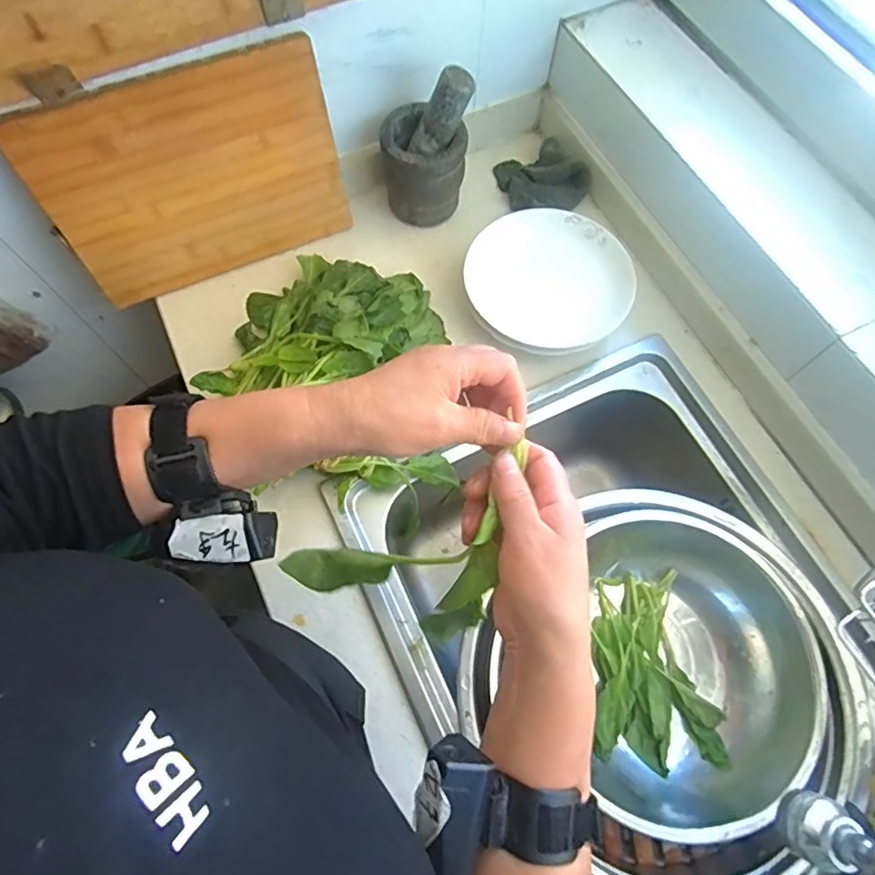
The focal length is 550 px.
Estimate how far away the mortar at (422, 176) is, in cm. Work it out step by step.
Edges: (424, 102), (424, 228)
Actual span ≈ 16.2 cm
Span in the image = 228 − 102 = 126 px
Depth = focal length × actual span ÷ span in the image = 550 × 16.2 ÷ 126 = 70.7 cm
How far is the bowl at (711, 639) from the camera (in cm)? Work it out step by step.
Edges: (693, 515), (693, 845)
Actual span ≈ 34.1 cm
Span in the image = 845 − 515 = 330 px
Depth = focal length × actual span ÷ span in the image = 550 × 34.1 ÷ 330 = 56.8 cm
